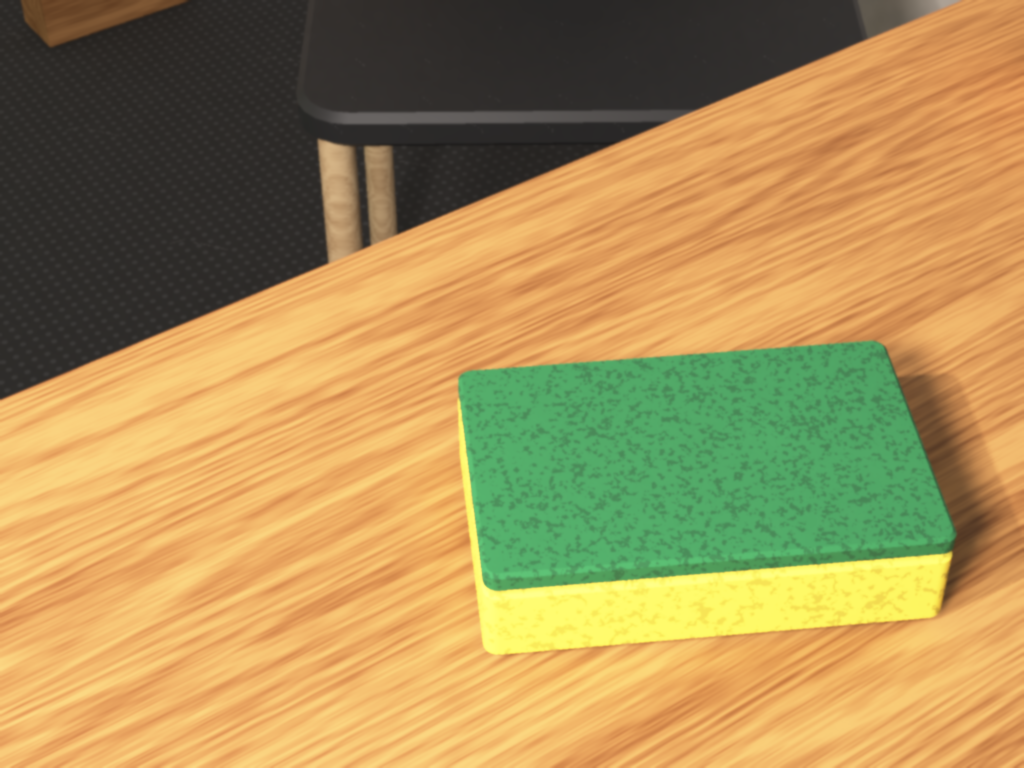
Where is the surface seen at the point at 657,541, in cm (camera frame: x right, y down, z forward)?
(3.4, 3.6, 44.8)

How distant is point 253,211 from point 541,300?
5.169 ft

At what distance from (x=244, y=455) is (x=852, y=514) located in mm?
162

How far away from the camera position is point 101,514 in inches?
19.52

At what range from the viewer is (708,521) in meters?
0.452

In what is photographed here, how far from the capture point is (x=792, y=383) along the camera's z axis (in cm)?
48.8

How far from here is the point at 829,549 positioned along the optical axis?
0.446 m

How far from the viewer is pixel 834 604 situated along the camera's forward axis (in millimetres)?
459

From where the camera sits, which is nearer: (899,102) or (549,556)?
(549,556)

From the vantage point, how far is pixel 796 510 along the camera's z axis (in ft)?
1.492

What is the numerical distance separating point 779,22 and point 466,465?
3.609 feet

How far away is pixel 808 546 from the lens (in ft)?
1.464

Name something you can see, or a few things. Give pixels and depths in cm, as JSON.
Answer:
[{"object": "sponge", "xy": [698, 497], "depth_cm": 45.8}]

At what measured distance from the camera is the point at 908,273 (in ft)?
1.860

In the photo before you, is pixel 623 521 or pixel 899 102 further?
pixel 899 102

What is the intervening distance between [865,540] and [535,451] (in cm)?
8.2

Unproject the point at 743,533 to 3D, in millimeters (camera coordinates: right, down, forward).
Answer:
(54, 35, 449)
